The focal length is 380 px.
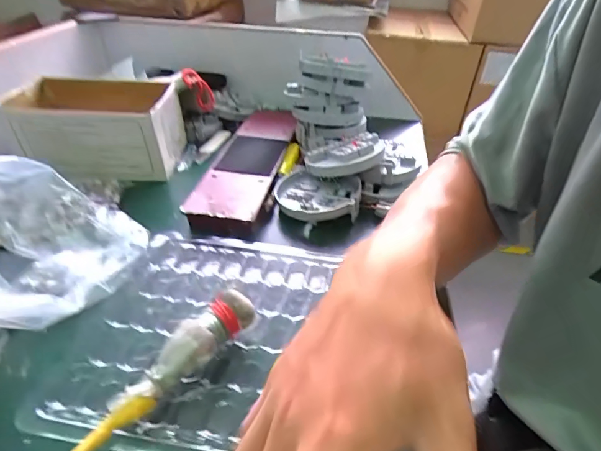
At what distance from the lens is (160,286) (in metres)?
0.383

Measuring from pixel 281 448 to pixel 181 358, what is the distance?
5.41 inches

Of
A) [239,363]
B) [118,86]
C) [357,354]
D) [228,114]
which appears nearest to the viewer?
[357,354]

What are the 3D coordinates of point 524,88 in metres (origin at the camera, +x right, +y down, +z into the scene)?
(0.160, -0.098, 0.261)

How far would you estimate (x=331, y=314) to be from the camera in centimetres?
19.0

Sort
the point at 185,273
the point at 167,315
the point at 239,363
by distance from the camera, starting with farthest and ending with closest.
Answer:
1. the point at 185,273
2. the point at 167,315
3. the point at 239,363

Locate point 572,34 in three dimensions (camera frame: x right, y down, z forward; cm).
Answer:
(16.0, -11.2, 21.2)

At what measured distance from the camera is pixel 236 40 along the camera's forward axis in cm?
65.9

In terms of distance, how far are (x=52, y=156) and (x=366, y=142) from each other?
39.3 centimetres

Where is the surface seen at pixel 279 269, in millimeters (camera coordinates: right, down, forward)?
(-20, 45, 398)

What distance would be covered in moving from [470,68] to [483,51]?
68 millimetres

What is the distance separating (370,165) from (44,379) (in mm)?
375

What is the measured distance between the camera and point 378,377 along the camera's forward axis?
159mm

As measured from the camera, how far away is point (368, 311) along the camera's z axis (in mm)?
181

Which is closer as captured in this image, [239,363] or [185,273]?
[239,363]

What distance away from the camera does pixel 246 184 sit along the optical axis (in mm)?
484

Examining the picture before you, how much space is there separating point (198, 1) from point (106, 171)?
1146 millimetres

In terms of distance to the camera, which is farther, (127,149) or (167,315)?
(127,149)

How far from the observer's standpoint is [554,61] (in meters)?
0.224

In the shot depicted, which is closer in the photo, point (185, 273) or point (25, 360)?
point (25, 360)

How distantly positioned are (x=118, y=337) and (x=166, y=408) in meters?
0.084

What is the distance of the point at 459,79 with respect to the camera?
1347mm

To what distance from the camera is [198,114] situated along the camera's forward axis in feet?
2.041
